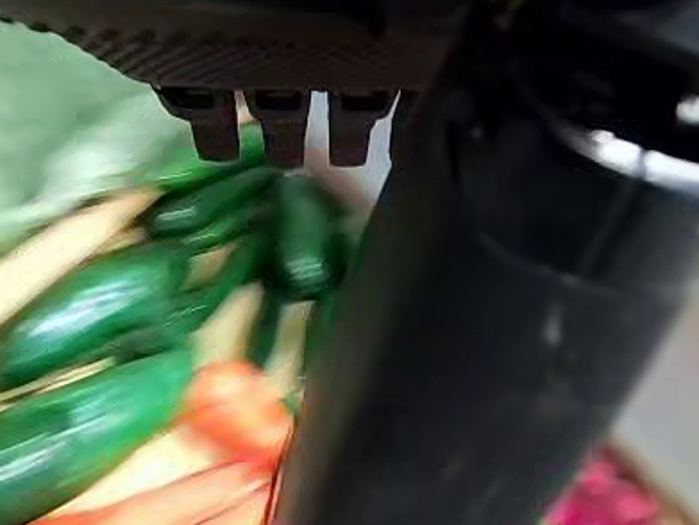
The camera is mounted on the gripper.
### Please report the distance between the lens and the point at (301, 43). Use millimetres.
64 millimetres

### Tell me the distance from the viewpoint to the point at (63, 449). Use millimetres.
217 millimetres

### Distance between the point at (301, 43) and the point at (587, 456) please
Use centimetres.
5.8 centimetres

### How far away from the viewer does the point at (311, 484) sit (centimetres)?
7.4 centimetres

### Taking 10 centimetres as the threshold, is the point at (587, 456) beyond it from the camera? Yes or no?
No

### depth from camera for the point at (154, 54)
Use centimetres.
7.1 centimetres

